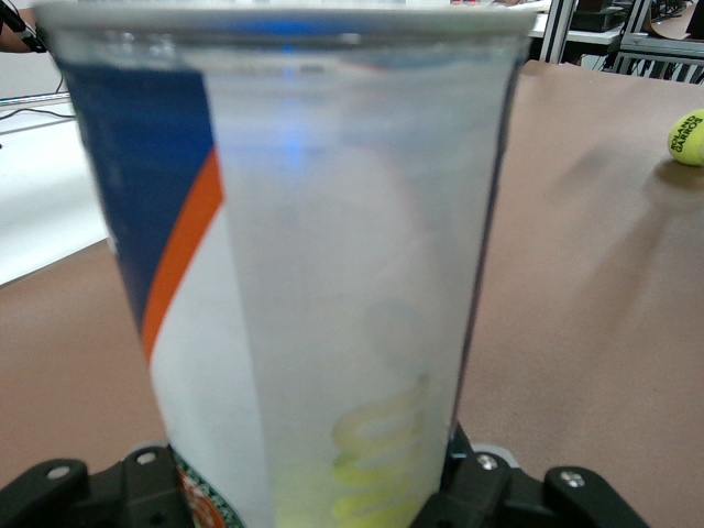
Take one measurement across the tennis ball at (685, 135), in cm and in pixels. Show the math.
Physical span ≈ 5.8 cm
Endpoints: (685, 114), (685, 163)
Span in pixels = 163 − 114 = 49 px
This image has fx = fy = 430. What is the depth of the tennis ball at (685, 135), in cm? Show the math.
Depth = focal length × physical span / span in pixels = 430 × 5.8 / 49 = 50.9 cm
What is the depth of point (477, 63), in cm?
6.2
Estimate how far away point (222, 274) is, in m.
0.067
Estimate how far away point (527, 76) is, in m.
0.925
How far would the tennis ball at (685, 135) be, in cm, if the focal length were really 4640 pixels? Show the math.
Depth = focal length × physical span / span in pixels = 4640 × 5.8 / 49 = 549.2 cm
